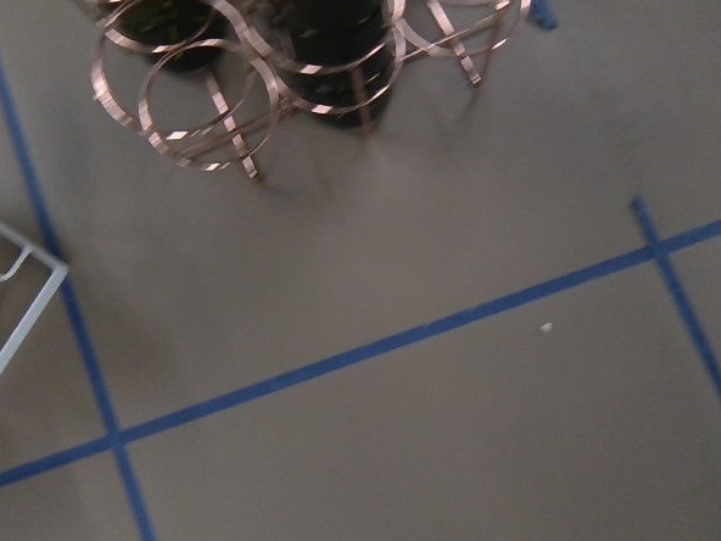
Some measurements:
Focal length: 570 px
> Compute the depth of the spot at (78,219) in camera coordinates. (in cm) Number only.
41.4
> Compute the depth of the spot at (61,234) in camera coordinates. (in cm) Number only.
41.3
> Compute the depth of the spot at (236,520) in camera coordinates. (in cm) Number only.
38.5
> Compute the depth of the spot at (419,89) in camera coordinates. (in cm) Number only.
41.8
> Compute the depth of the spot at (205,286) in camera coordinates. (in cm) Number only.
40.4
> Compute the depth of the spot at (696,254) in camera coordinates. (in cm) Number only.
39.5
